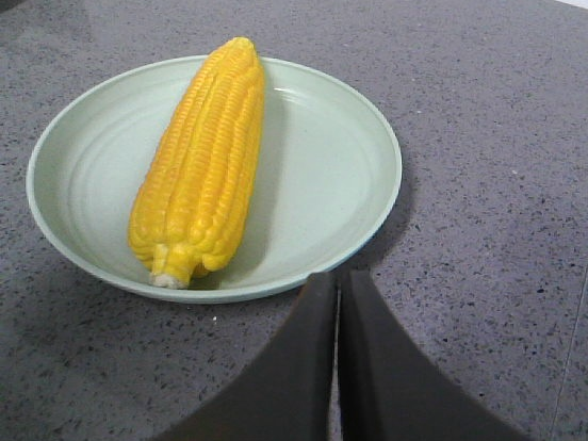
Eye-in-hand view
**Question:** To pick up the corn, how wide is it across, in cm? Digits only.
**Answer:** 4.7

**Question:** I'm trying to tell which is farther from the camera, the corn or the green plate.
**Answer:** green plate

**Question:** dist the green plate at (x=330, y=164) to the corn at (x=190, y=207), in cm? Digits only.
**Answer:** 9.6

